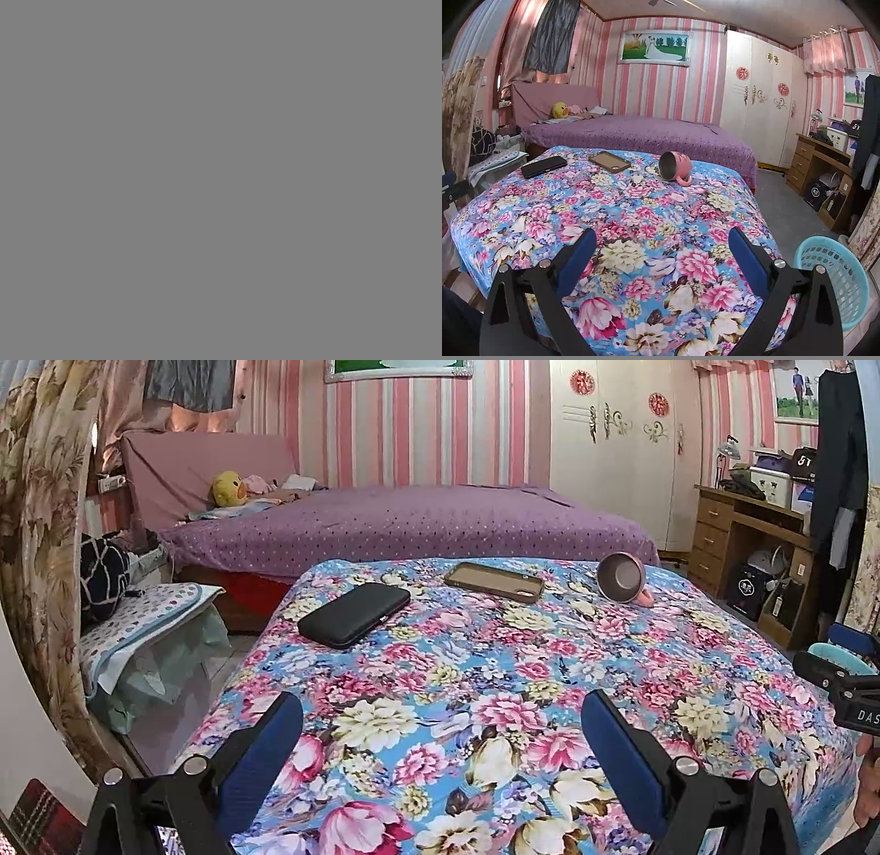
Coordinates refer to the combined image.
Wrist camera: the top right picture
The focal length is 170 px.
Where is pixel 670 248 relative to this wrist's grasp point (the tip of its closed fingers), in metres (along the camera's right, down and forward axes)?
(0.012, 0.064, 0.105)

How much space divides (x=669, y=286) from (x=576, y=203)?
0.790ft

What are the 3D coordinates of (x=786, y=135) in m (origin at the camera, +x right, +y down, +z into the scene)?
(2.027, -0.729, 2.101)

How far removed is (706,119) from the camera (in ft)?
9.160

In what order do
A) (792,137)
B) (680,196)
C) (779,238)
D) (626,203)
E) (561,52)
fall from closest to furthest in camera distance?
(626,203) < (680,196) < (779,238) < (561,52) < (792,137)

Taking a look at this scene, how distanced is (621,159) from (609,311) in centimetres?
44.2

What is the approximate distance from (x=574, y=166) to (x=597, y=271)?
37.2 cm

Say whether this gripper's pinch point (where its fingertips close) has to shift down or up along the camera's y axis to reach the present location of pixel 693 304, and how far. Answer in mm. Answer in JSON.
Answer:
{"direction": "down", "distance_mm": 109}

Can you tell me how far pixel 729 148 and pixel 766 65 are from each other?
6.686 feet

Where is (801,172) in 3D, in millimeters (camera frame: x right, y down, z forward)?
(1757, -88, 1571)

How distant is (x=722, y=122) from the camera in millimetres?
2218

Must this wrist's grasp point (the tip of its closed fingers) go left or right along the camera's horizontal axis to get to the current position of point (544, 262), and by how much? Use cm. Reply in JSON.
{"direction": "left", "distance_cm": 6.0}

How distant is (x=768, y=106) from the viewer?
2.004 meters

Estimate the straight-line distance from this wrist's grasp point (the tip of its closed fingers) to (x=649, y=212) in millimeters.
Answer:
184

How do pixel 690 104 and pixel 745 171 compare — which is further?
pixel 690 104

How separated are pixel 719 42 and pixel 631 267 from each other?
342.3 centimetres

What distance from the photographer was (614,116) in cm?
237.2

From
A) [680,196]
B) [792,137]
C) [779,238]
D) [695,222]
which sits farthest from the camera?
[792,137]

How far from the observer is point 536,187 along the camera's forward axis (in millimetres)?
334

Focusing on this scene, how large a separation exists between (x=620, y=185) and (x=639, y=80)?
9.458 ft

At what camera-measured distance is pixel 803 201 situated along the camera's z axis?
1438 mm

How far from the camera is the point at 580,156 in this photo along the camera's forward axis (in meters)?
0.533

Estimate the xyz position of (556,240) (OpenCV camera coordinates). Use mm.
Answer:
(-162, 93, 211)

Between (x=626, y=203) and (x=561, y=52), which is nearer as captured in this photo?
(x=626, y=203)

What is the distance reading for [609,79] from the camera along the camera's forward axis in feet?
8.739

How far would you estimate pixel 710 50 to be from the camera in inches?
88.41

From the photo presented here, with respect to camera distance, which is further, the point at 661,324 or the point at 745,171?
the point at 745,171
